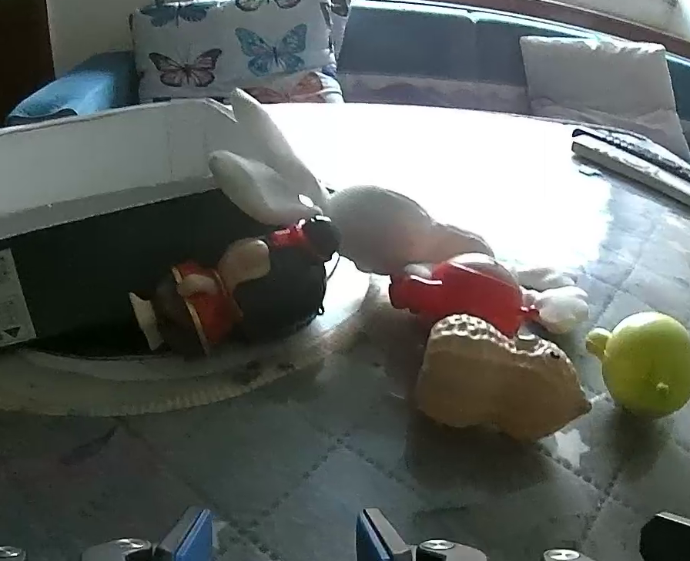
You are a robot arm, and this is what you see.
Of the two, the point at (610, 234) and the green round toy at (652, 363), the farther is the point at (610, 234).
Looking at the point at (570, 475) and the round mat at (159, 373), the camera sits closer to the point at (570, 475).
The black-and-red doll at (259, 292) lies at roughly 25 centimeters from the camera.
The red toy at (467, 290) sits 25 centimeters from the camera.
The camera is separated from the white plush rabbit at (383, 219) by 29 centimeters.
